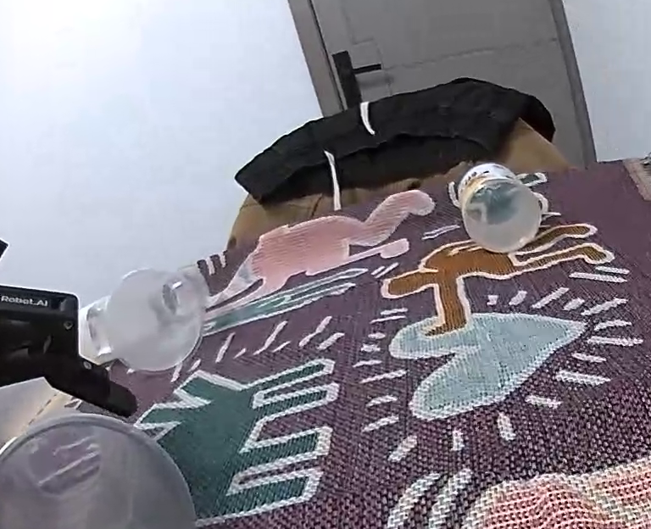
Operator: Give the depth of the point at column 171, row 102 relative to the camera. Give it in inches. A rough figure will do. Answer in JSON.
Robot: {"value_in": 71}
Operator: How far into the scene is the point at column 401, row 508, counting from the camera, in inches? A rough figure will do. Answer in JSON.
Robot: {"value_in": 7}
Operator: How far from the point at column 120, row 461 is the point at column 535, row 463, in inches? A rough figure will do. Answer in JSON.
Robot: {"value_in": 6}
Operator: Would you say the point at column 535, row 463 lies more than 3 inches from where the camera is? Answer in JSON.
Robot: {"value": true}
